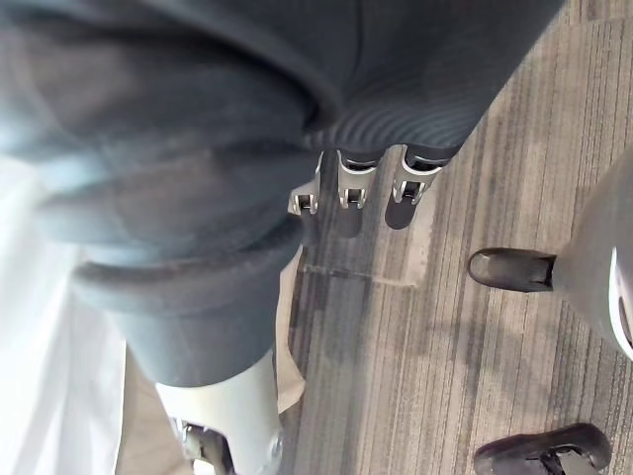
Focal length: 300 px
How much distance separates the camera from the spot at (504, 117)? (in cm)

Roughly 53.0 cm from the viewpoint.

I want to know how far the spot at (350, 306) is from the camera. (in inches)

That's 23.6 in.

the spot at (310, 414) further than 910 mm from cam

No

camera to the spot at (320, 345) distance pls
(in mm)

The camera is 612 mm from the spot at (320, 345).

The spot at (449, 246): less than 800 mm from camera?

Yes

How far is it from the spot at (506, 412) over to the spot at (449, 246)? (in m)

Around 0.293 m.

